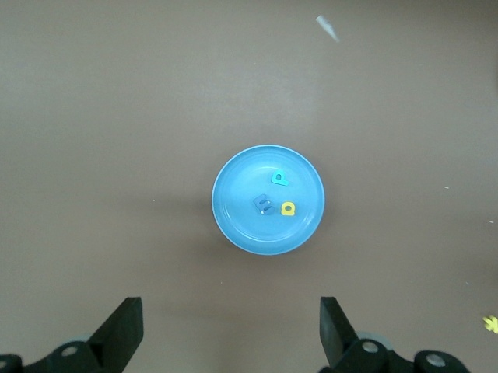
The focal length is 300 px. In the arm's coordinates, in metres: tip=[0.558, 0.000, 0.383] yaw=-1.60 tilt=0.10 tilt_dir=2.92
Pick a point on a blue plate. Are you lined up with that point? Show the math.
Blue plate: pixel (268, 194)
Going straight down, the gripper lands at: (249, 184)
Error right in the image ≈ 0.035 m
Error up in the image ≈ -0.019 m
Image right, in the arm's axes = (cos(yaw), sin(yaw)) = (cos(-1.60), sin(-1.60)) = (-0.029, -1.000)
Image up, in the arm's axes = (-sin(yaw), cos(yaw)) = (1.000, -0.029)
Move = error right * image right + error up * image up = 0.035 * (-0.029, -1.000) + (-0.019) * (1.000, -0.029) = (-0.020, -0.034) m
New position = tip + move = (0.558, 0.000) + (-0.020, -0.034) = (0.538, -0.034) m
Distance to move = sqrt((-0.020)^2 + (-0.034)^2) = 0.039 m
Lined up (within 0.02 m)? 0.039 >= 0.02, so no
